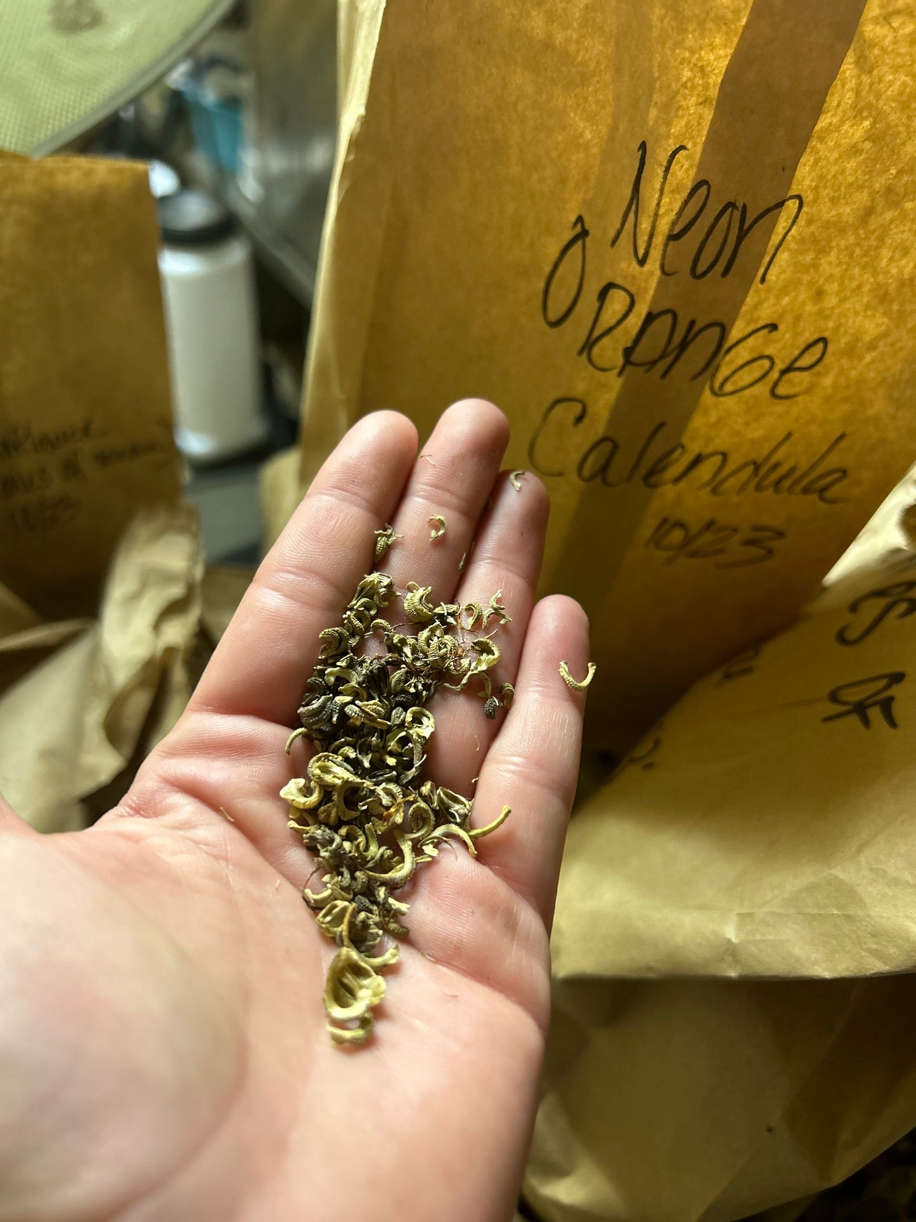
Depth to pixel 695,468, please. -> 533 millimeters
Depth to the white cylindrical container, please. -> 785 millimeters
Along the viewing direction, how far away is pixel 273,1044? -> 399 millimeters
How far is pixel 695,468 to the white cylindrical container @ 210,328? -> 405 millimeters
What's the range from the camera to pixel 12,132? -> 524 millimeters
